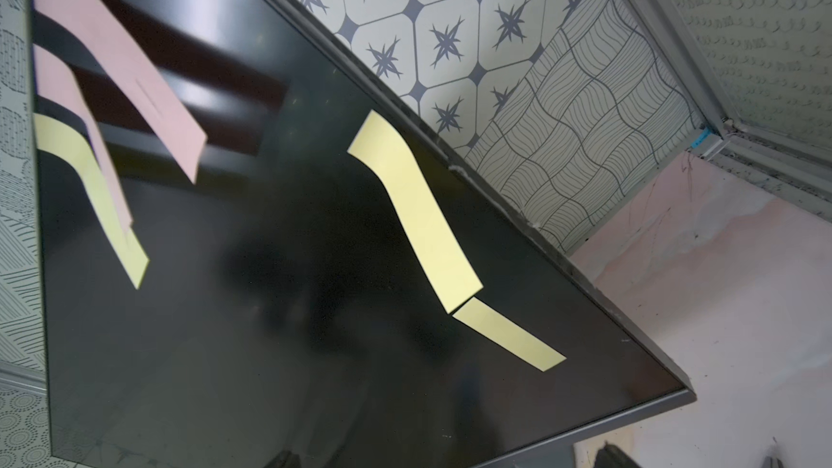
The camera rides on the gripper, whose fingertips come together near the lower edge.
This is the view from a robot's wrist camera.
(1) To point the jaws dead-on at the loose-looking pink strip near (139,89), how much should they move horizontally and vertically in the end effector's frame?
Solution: 99 mm to the left, 93 mm up
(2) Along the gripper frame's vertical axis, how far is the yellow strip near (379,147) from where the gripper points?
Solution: 75 mm up
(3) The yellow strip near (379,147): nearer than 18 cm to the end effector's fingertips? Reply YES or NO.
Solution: YES
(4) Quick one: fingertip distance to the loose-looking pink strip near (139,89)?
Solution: 147 mm
